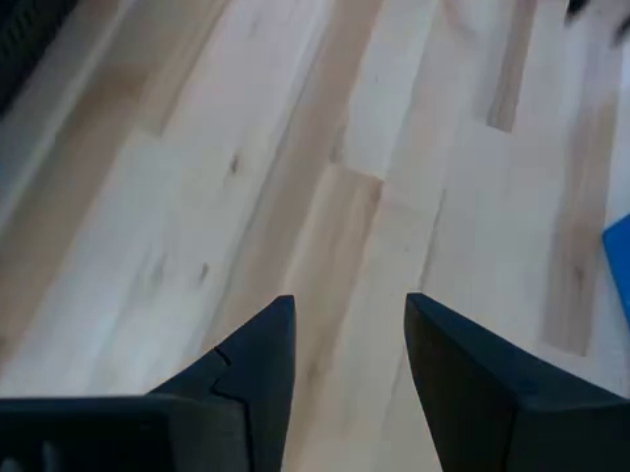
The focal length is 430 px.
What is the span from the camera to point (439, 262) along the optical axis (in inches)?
11.81

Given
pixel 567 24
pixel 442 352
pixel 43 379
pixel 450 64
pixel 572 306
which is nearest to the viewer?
pixel 442 352

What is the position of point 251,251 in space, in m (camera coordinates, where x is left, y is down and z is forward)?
(0.042, 0.010, 0.278)

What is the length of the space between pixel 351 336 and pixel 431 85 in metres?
0.207

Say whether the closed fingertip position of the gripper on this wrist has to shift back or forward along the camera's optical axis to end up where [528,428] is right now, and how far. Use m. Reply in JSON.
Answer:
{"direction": "back", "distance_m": 0.053}

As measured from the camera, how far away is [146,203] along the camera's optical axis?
0.897 ft

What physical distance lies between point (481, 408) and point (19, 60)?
0.840 ft

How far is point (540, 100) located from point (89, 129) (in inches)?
13.71

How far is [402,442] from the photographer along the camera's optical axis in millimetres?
263

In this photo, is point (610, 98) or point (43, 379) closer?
point (43, 379)

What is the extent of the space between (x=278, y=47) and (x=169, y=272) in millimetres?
186

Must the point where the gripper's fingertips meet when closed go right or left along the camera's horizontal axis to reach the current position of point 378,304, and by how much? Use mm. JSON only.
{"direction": "right", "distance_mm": 33}

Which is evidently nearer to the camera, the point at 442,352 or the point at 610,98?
the point at 442,352

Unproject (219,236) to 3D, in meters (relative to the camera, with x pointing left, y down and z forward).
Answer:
(0.062, 0.000, 0.277)

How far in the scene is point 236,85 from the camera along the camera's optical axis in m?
0.308

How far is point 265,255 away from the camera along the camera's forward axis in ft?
0.915

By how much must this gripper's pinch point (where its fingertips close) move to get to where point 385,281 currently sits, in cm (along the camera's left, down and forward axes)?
(-3.8, 1.1, 18.0)

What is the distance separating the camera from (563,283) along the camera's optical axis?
0.314 m

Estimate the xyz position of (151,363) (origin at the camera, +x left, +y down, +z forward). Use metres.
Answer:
(0.097, 0.076, 0.249)

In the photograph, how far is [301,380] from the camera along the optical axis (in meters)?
0.262

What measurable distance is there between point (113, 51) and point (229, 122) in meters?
0.096

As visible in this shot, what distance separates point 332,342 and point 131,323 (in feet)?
0.406

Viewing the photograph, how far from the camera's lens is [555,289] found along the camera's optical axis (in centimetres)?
31.1

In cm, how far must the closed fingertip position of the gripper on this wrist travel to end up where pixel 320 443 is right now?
18.0

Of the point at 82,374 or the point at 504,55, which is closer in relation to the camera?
the point at 82,374

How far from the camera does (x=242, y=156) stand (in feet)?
0.965

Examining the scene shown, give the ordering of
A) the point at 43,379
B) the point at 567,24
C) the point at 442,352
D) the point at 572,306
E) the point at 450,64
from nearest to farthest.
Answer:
the point at 442,352 < the point at 43,379 < the point at 572,306 < the point at 450,64 < the point at 567,24
